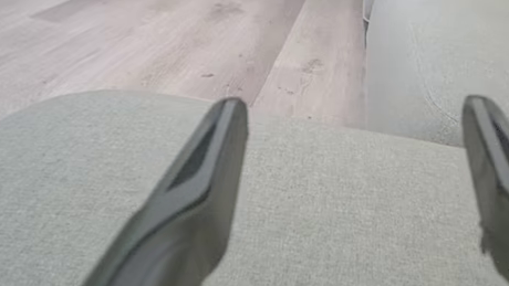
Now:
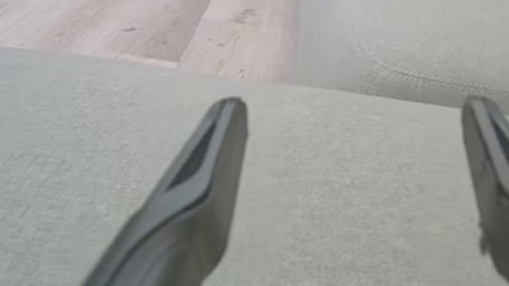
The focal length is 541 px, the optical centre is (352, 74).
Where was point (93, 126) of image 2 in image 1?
hidden
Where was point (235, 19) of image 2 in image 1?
[303, 68]
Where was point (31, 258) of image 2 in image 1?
hidden
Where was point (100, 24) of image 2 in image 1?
[181, 70]
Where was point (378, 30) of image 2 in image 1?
[448, 84]
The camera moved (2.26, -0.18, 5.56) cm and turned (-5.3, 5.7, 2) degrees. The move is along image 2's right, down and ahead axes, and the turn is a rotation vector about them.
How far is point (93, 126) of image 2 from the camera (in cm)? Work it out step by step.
Match in image 1: hidden, so can't triangulate
Depth by eye ≈ 31.4 cm
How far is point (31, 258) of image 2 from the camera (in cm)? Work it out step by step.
Match in image 1: hidden, so can't triangulate
Depth by eye ≈ 21.8 cm
